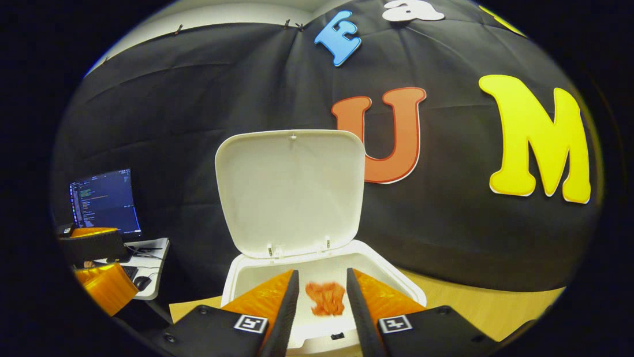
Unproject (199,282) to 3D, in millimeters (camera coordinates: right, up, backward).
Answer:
(-624, -594, -669)

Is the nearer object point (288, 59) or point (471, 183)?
point (471, 183)

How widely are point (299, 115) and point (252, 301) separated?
771 millimetres

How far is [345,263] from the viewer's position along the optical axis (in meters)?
0.27

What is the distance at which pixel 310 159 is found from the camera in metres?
0.24

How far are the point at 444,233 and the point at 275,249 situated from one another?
380mm

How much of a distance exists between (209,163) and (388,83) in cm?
72.8

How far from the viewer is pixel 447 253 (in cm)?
33.6

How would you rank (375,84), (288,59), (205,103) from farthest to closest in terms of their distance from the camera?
1. (288,59)
2. (205,103)
3. (375,84)

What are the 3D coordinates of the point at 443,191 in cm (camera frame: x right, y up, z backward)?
(28.8, -2.9, -35.0)

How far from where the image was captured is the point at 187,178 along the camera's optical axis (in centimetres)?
67.1

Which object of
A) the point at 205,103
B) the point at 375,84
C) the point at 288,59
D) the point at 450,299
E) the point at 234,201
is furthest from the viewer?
the point at 288,59

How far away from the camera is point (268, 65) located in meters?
0.70

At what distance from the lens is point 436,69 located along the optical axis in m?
0.32

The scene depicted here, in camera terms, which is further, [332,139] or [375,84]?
[375,84]

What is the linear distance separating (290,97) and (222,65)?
400 mm

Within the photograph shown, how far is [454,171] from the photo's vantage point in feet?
1.07

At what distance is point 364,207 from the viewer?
52.9cm

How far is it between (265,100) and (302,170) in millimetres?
630

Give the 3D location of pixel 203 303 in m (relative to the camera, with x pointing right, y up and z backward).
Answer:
(-0.342, -0.402, -0.342)

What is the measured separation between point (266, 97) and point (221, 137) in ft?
0.88

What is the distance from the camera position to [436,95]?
339mm

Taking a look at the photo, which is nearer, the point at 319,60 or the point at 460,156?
the point at 460,156
